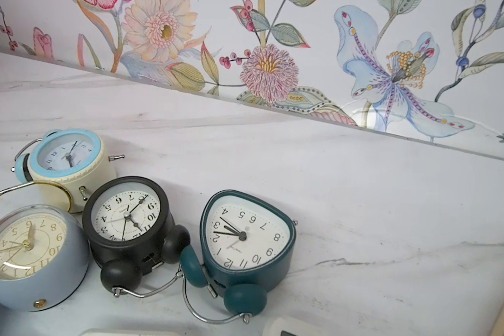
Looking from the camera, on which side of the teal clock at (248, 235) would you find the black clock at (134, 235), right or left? left
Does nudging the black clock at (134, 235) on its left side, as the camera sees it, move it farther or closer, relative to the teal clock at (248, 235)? closer
